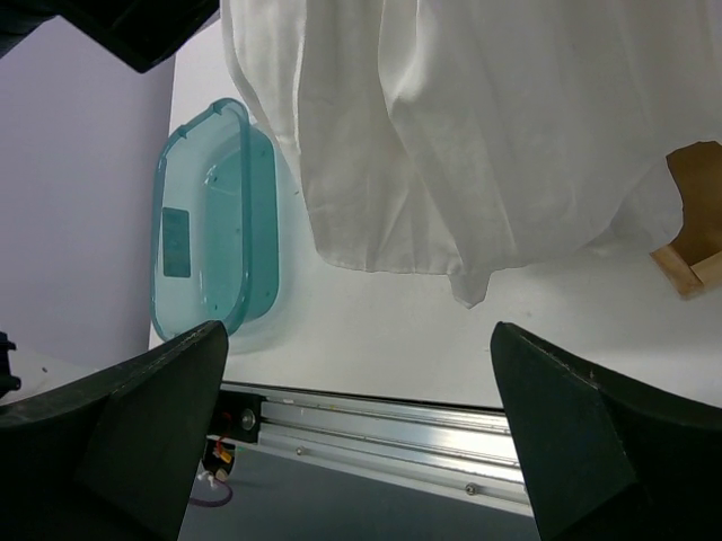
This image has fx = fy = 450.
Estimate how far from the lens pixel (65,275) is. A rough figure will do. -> I'd say 81 cm.
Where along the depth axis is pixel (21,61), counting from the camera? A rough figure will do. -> Pixel (21,61) sits about 78 cm away.
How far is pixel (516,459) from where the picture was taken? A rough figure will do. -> Looks like 43 cm.
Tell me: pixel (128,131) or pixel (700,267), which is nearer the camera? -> Closer: pixel (700,267)
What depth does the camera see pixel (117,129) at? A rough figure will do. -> Its depth is about 91 cm.
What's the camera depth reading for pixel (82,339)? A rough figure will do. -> Estimated at 82 cm.
